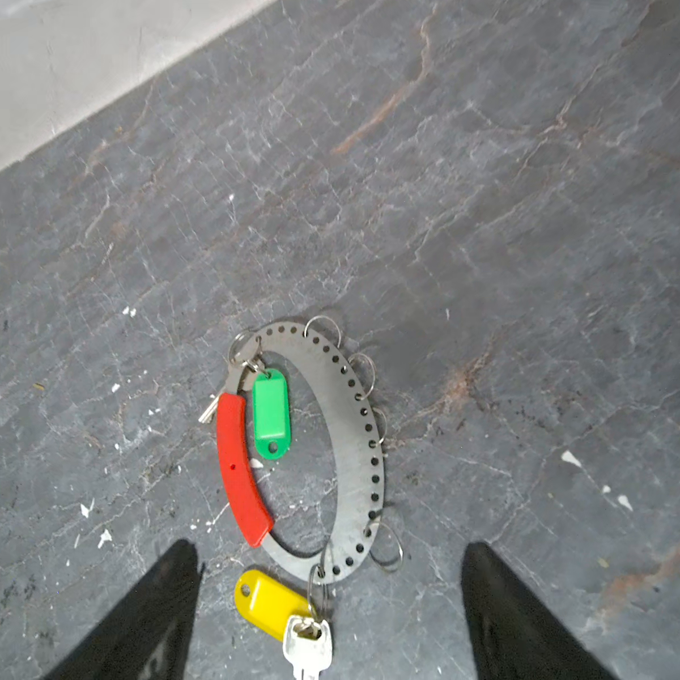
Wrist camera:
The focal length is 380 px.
Input: what sideways move puts the gripper in line with the red segment at (240, 471)? Round it.
Output: Maybe 0.05m to the left.
Input: Measured only along the gripper's pointing direction, how far away from the fingertips is the red segment at (240, 471)? Round it.
Output: Approx. 0.10m.
